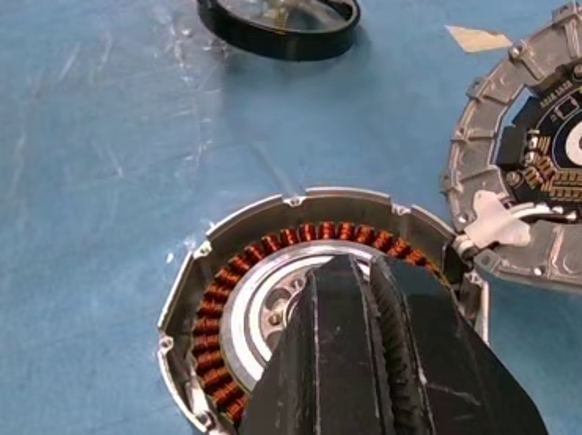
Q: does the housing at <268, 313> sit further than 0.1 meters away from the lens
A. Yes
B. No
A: A
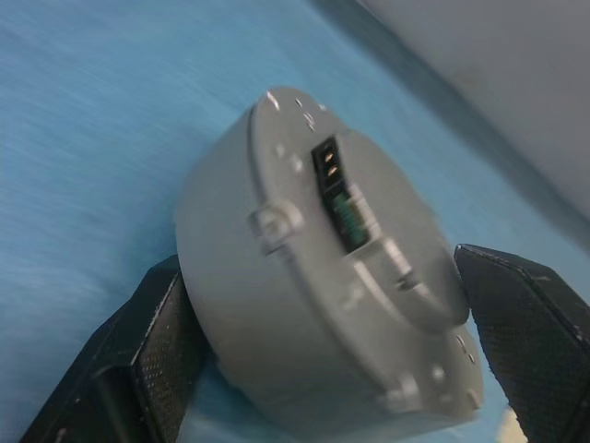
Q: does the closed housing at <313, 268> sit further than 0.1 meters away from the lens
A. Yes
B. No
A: B
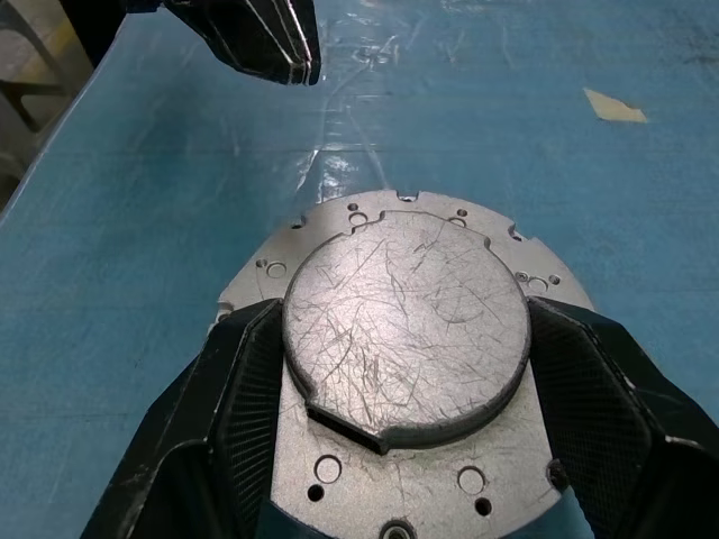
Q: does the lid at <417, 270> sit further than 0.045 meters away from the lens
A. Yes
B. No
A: A
